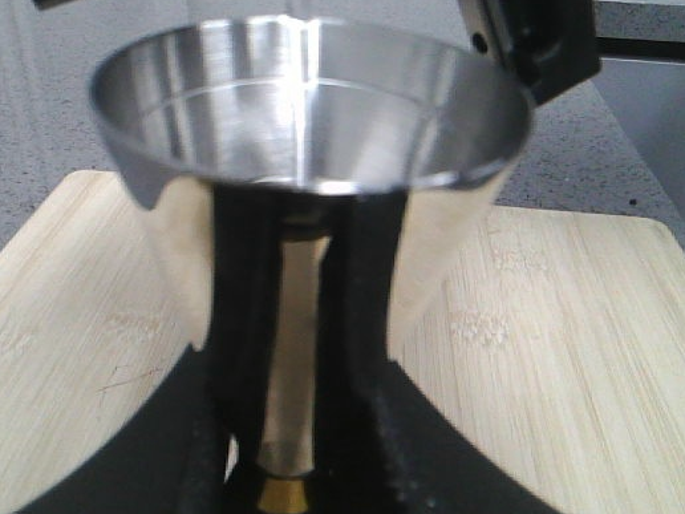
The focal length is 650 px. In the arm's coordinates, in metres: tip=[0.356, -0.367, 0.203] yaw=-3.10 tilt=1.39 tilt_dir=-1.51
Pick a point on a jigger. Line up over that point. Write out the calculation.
Jigger: pixel (300, 158)
Going straight down, the gripper lands at: (285, 365)
Gap right in the image: about 0.004 m
Gap up in the image: about 0.001 m
Image right, in the arm's axes = (cos(yaw), sin(yaw)) = (cos(-3.10), sin(-3.10)) = (-0.999, -0.042)
Image up, in the arm's axes = (-sin(yaw), cos(yaw)) = (0.042, -0.999)
Move = gap right * image right + gap up * image up = 0.004 * (-0.999, -0.042) + 0.001 * (0.042, -0.999) = (-0.004, -0.001) m
Target = tip + move = (0.356, -0.367) + (-0.004, -0.001) = (0.352, -0.368) m
Distance to move = sqrt((-0.004)^2 + (-0.001)^2) = 0.004 m
Lined up before moving (within 0.02 m)? 0.004 < 0.02, so yes
